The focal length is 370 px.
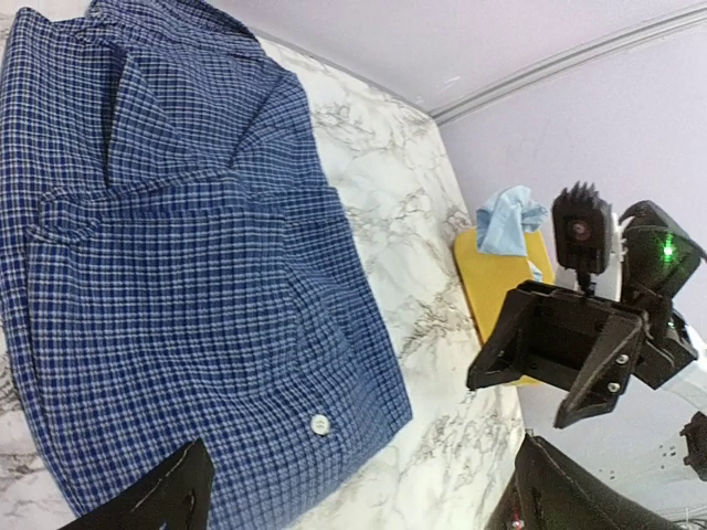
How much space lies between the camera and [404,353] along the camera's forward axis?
40.6 centimetres

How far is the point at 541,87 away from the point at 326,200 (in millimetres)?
598

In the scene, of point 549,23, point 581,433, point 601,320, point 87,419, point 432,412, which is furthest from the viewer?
point 581,433

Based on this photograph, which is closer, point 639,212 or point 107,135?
point 107,135

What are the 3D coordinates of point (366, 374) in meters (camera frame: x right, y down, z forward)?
(0.005, 0.087, 0.309)

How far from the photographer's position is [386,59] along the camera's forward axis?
51.4cm

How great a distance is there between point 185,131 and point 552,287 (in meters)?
0.287

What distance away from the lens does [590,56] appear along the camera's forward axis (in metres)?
0.568

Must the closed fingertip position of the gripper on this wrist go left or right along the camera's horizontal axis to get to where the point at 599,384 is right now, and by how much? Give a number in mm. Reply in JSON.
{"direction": "right", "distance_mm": 151}

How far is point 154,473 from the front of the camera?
0.232ft

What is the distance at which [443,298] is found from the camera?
1.699 feet

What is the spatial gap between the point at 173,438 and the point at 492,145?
75.9cm

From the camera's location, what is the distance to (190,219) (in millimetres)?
201

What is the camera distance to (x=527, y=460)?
0.086 metres

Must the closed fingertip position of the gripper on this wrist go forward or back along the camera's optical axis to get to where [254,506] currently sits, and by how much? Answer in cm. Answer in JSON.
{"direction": "forward", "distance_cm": 8.5}

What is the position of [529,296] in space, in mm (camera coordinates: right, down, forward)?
(115, 16, 235)

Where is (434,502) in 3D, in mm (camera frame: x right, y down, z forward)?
(87, 270, 374)

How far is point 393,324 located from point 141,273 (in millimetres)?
279

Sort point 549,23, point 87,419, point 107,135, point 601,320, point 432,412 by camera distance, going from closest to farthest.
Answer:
point 87,419 < point 107,135 < point 601,320 < point 432,412 < point 549,23

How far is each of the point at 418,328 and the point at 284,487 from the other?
0.279m

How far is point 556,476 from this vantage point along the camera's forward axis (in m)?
0.070

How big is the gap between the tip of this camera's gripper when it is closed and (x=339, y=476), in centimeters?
16.6

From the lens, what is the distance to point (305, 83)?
39.6cm

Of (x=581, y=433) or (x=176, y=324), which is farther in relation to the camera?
(x=581, y=433)

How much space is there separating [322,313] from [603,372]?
7.74 inches

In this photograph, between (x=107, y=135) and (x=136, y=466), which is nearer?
(x=136, y=466)

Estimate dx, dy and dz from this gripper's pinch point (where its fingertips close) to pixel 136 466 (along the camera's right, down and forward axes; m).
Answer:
(-0.112, 0.043, 0.052)
